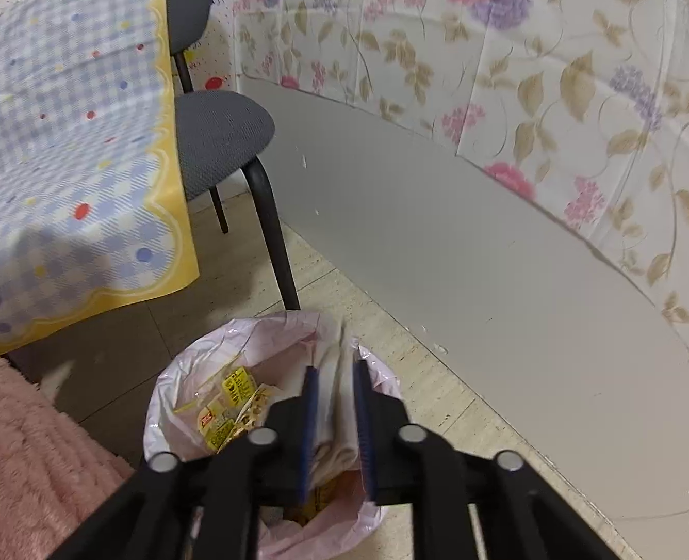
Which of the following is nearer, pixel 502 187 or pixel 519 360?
pixel 502 187

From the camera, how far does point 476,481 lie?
6.3cm

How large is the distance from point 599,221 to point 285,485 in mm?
403

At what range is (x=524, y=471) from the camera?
59 mm

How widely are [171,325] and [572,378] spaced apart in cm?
81.1

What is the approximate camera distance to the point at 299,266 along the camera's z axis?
31.74 inches

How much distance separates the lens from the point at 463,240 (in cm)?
46.9

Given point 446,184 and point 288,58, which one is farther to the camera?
point 288,58

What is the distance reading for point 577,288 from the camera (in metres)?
0.34

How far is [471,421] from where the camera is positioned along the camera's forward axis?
0.56 m

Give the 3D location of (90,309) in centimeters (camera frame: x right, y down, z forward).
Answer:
(-22.9, 2.3, 22.0)

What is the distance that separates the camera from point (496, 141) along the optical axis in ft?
1.14

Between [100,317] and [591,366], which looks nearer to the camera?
[591,366]

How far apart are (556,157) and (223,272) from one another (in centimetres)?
75.4

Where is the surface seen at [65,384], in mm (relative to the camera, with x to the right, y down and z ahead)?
(-663, 238, 507)

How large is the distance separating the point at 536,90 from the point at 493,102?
2.46 inches

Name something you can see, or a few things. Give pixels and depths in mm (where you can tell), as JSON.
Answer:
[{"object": "floral wall covering", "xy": [565, 79]}, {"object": "white paper", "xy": [333, 379]}, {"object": "bin", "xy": [179, 389], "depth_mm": 297}]

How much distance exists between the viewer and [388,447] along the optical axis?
7.5 cm
